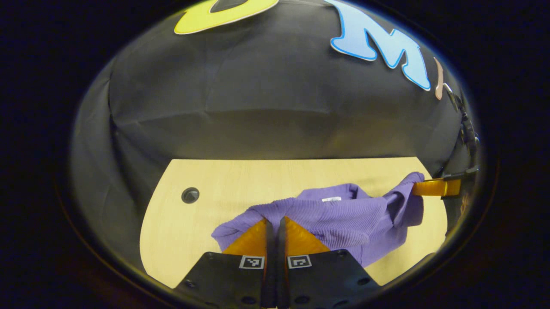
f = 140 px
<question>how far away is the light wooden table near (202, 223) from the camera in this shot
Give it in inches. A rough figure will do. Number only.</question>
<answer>10</answer>
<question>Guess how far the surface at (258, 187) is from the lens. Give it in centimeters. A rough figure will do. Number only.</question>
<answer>35</answer>
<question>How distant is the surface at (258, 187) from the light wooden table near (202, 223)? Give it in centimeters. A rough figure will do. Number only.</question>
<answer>18</answer>
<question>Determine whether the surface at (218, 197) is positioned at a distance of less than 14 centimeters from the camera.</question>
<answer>no</answer>
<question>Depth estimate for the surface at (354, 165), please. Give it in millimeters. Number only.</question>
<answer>417</answer>
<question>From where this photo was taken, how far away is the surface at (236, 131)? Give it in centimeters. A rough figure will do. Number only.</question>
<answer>35</answer>
